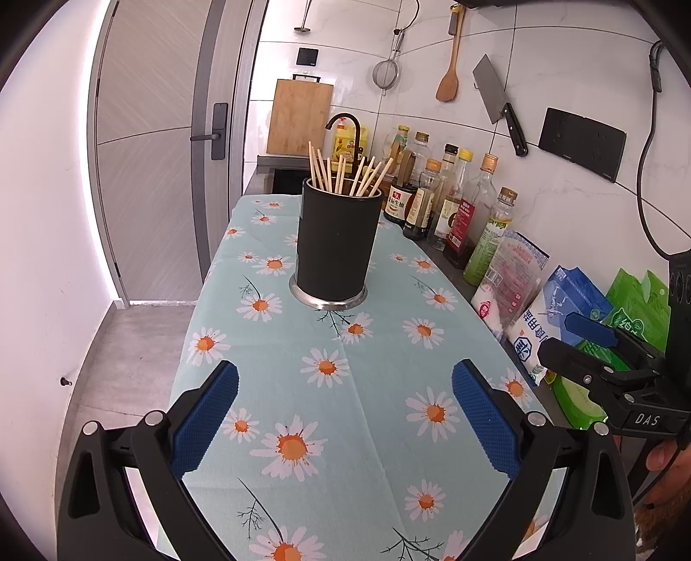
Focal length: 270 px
In three-dimensional space, how far apart are the daisy tablecloth at (x=367, y=410) and the black tap at (x=357, y=142)? I need it in mm. No need to be exact. Say it as you would aloud. -> One thousand forty-one millimetres
Distance of the black cylindrical holder at (x=335, y=242) from the lens? I need it in mm. No need to be exact. Say it as you would aloud. -> Three hundred twenty-two millimetres
Depth-wise, the daisy tablecloth at (x=367, y=410) or the black tap at (x=357, y=142): which comes first? -> The daisy tablecloth
What distance is the point at (x=371, y=149) from the camera at? I need it in mm. No need to be exact. Say it as you would aloud. -> One thousand one hundred sixty millimetres
Pick the farther one: the point at (x=482, y=228) or the point at (x=300, y=431). -> The point at (x=482, y=228)
